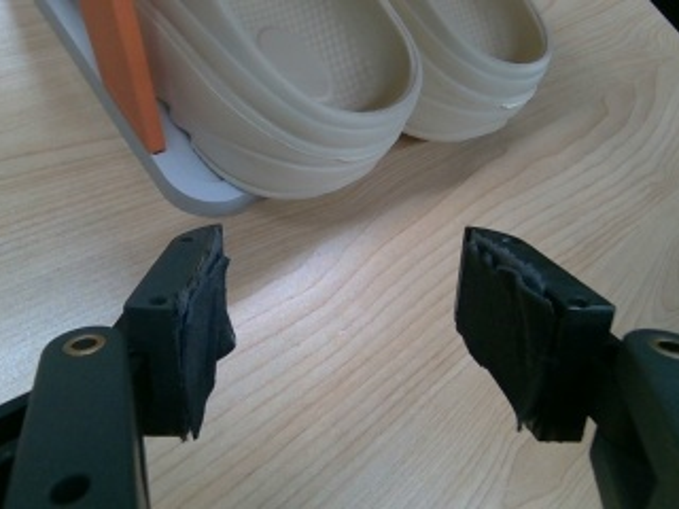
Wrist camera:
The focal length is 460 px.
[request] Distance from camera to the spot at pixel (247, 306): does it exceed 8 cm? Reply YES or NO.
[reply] YES
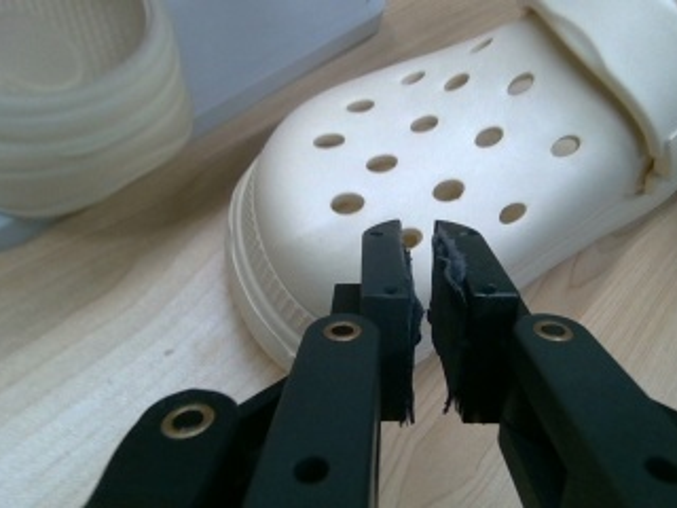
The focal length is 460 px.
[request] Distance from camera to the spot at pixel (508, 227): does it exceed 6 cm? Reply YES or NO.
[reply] YES
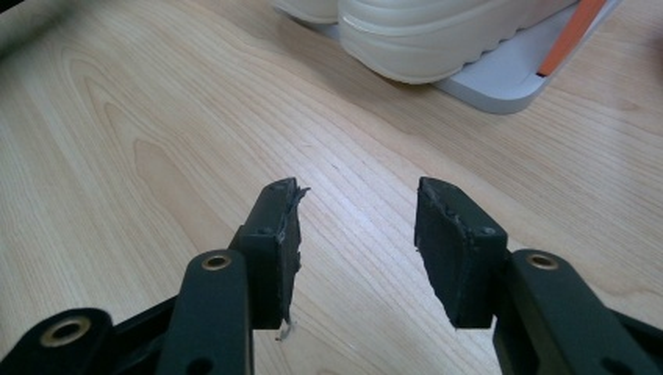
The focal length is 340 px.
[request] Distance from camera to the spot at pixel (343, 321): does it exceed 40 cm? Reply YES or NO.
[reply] NO
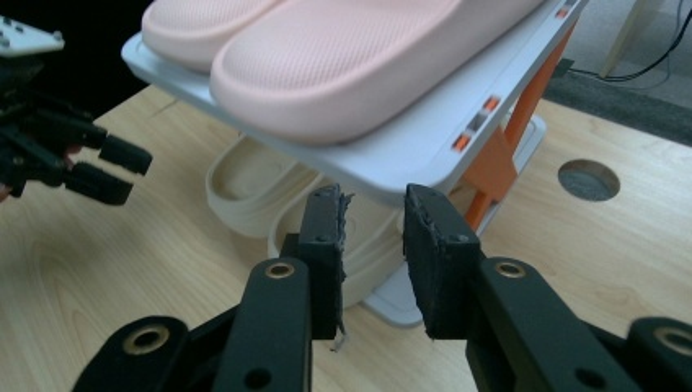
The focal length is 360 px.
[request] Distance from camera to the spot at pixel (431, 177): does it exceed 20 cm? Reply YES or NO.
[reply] NO
